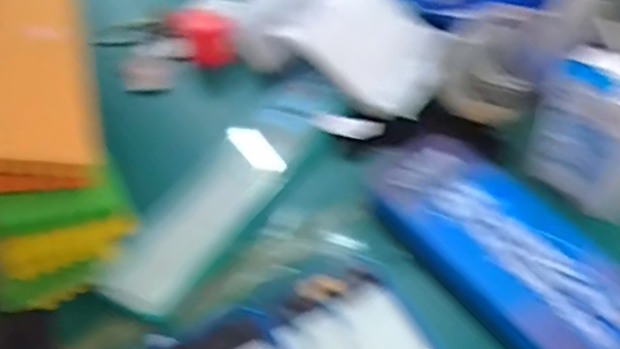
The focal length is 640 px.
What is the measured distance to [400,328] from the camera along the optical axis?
423 mm

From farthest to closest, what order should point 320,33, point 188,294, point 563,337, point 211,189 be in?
point 320,33
point 211,189
point 188,294
point 563,337

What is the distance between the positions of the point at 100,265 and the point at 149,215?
6.0cm

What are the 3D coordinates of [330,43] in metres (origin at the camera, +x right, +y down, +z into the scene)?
(0.020, -0.126, 0.619)

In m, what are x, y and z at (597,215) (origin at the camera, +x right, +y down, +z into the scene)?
(0.223, 0.032, 0.500)

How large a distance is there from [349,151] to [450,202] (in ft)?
0.398

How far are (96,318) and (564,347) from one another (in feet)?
1.067

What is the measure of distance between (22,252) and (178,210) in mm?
125

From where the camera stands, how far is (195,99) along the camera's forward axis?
0.661 metres

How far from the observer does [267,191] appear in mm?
520

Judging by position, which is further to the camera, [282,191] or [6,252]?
[282,191]

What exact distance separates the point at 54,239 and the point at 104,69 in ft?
1.018

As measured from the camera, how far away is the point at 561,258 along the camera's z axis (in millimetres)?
437

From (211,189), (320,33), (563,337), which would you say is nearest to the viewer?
(563,337)

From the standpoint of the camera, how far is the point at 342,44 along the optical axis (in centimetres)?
61.8

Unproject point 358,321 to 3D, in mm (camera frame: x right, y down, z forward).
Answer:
(33, 99, 436)

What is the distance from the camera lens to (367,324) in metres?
0.432

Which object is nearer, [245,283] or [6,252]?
[6,252]

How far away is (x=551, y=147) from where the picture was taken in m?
0.488

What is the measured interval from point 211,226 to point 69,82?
218 millimetres

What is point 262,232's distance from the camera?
0.501 meters

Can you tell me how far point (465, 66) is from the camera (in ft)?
1.839

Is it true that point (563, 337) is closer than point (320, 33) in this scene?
Yes
